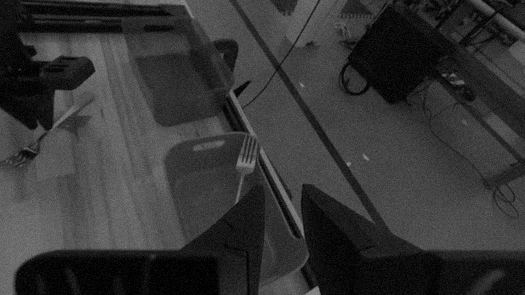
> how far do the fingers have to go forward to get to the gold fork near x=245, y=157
27.0 cm
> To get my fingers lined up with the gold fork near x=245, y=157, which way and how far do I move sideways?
3.3 cm left
